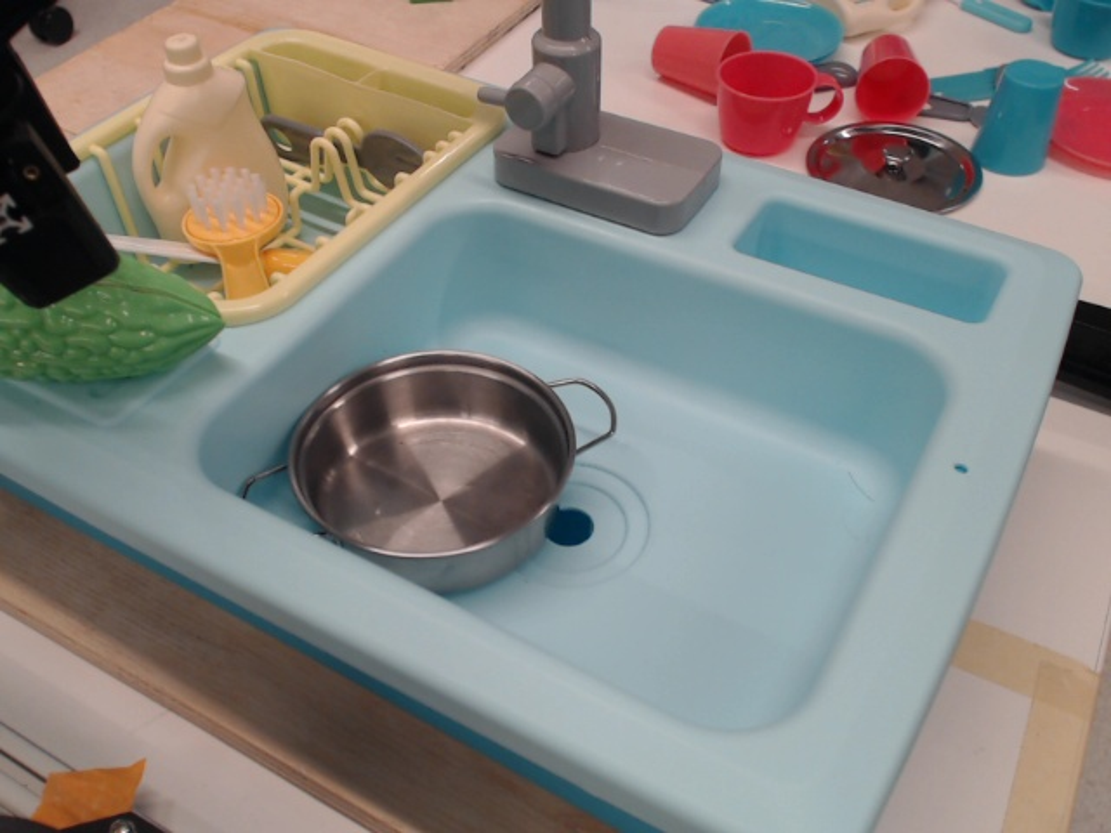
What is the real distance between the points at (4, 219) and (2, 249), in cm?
2.7
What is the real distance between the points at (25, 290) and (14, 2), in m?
0.069
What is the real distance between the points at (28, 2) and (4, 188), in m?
0.047
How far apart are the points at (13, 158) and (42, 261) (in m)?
0.036
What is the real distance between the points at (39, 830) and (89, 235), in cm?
14.8
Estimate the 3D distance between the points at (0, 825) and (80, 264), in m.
0.143
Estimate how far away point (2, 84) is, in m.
0.296
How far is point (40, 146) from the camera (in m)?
0.246
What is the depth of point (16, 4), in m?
0.246
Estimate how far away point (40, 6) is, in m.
0.248
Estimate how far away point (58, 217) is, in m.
0.266
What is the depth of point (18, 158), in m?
0.243
